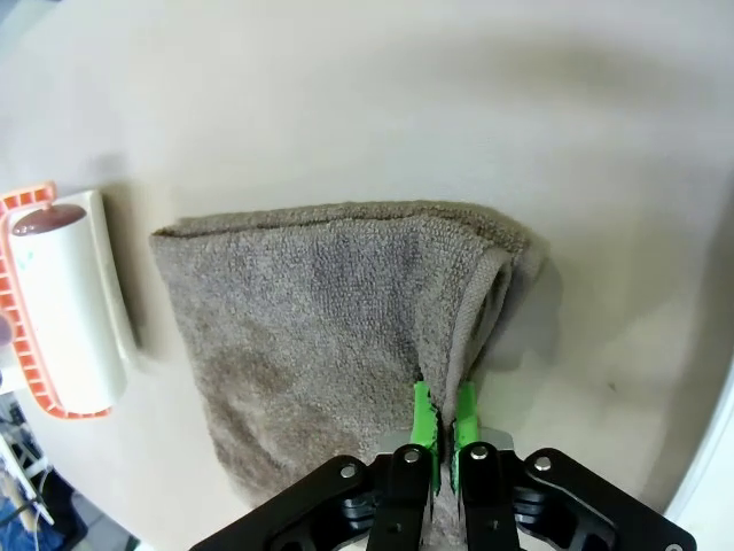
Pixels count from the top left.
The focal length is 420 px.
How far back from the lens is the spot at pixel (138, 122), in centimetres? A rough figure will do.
18 centimetres
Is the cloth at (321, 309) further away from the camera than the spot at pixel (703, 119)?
yep
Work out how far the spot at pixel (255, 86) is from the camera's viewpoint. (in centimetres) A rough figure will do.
15 centimetres
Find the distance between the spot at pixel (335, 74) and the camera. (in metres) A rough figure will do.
0.13 metres
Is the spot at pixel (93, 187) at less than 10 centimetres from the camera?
nope
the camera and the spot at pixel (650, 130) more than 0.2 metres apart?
nope
